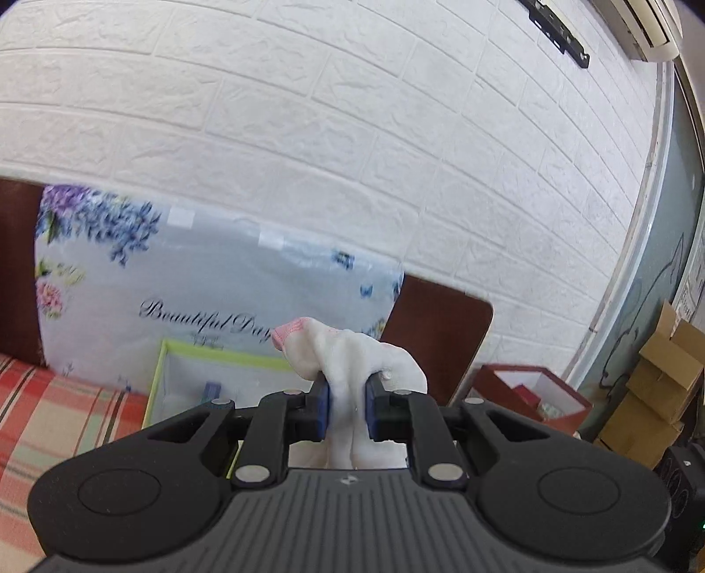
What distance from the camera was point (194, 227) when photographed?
32.4cm

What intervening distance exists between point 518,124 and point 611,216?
0.433 m

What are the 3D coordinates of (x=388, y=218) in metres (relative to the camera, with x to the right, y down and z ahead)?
(0.054, -0.106, 0.422)

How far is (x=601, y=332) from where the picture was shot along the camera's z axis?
2.439 ft

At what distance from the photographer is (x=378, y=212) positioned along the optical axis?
1.354ft

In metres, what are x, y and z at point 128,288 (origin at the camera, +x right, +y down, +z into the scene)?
(-0.253, -0.012, 0.318)

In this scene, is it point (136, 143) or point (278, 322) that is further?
point (278, 322)

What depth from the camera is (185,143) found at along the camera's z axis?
0.989 feet

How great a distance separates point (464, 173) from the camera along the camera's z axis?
42.9 centimetres

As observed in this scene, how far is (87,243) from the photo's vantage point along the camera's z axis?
0.279 meters

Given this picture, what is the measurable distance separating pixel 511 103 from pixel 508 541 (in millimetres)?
554

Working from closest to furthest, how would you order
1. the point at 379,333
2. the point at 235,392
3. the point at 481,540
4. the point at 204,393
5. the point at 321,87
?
1. the point at 481,540
2. the point at 321,87
3. the point at 204,393
4. the point at 235,392
5. the point at 379,333

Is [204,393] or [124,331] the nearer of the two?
[124,331]

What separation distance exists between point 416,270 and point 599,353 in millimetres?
808

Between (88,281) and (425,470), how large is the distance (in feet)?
1.309

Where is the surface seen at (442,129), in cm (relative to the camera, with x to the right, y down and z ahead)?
(12.9, -22.9, 39.0)

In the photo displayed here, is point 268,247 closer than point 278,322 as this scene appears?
Yes

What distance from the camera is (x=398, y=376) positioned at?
136mm

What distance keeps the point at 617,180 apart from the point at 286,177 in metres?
0.786

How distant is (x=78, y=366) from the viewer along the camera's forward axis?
0.329 m

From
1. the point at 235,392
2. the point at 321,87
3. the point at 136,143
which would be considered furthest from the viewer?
the point at 235,392

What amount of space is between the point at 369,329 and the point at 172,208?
300 mm

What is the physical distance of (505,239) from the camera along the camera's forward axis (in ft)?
1.652
